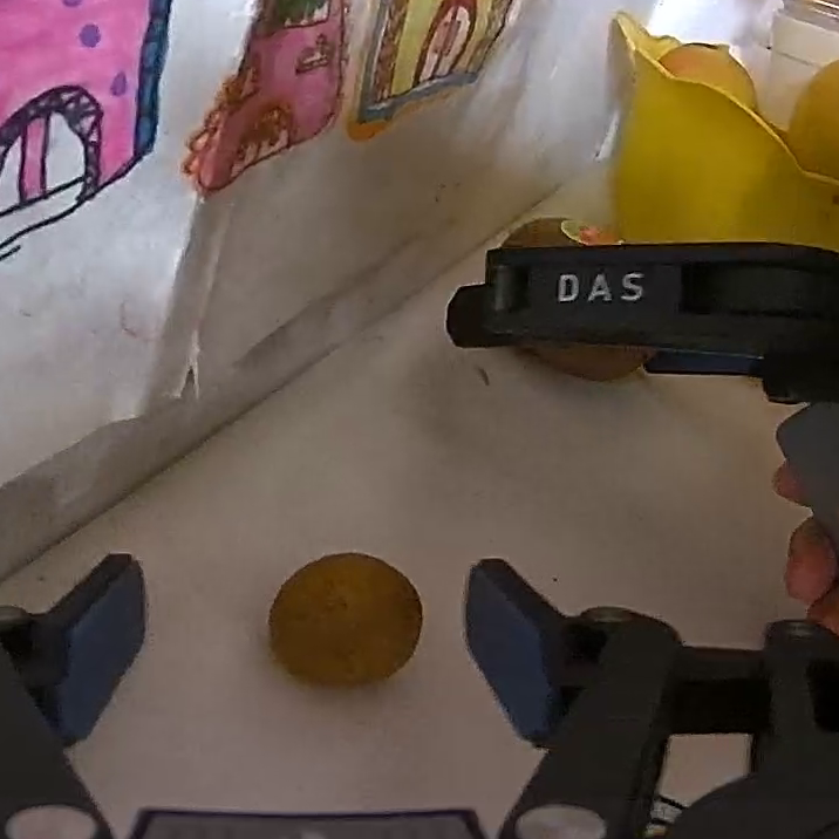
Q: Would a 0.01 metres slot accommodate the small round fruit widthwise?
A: nope
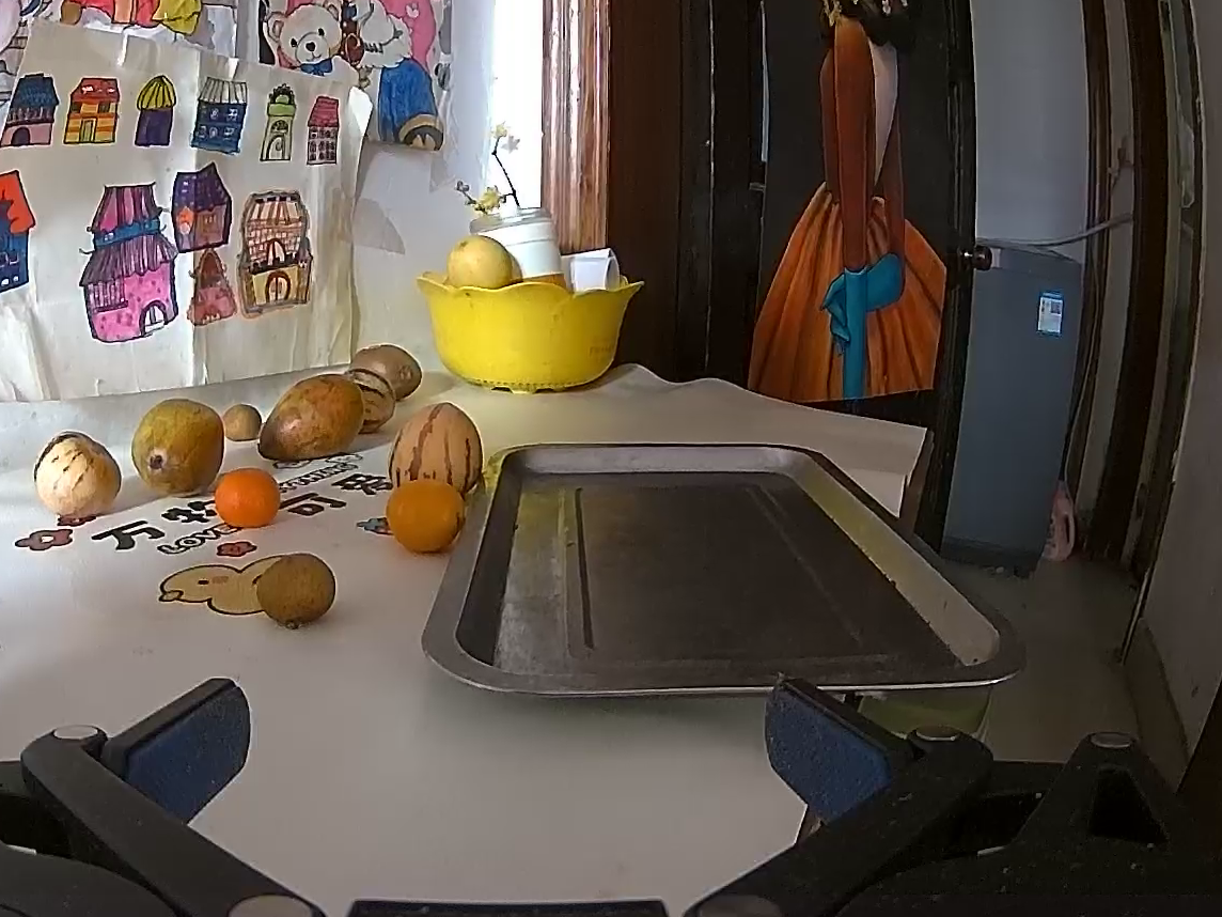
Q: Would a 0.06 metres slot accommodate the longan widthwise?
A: yep
